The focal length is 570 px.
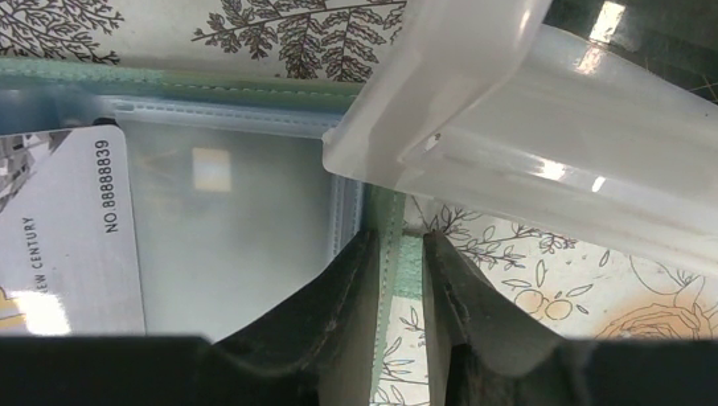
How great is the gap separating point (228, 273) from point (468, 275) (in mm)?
67

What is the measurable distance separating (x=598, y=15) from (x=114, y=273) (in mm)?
129

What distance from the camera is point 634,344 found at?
1.28 inches

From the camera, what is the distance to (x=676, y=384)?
1.22 inches

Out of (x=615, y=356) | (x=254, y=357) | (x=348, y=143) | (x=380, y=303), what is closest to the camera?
(x=615, y=356)

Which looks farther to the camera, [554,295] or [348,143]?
[554,295]

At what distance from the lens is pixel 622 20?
121mm

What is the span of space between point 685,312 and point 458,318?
4.87 inches

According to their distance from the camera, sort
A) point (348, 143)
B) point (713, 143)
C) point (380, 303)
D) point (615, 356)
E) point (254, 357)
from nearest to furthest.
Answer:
1. point (615, 356)
2. point (254, 357)
3. point (348, 143)
4. point (713, 143)
5. point (380, 303)

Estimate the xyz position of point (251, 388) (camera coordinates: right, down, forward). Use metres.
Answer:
(-0.008, 0.014, 0.044)

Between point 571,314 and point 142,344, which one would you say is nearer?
point 142,344

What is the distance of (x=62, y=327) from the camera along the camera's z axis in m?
0.150

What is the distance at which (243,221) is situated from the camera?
0.139 m

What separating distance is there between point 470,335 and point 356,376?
0.075 feet

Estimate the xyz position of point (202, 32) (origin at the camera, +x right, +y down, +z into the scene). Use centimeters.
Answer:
(-3.4, -3.8, 12.7)

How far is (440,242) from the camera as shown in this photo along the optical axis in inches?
5.11

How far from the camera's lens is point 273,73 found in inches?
5.20

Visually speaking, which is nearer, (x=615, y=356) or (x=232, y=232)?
(x=615, y=356)

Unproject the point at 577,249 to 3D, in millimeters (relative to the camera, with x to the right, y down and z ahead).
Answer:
(63, 13, 160)

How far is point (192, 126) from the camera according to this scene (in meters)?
0.128

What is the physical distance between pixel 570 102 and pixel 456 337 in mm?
73

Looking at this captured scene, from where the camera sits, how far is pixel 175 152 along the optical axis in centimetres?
13.1
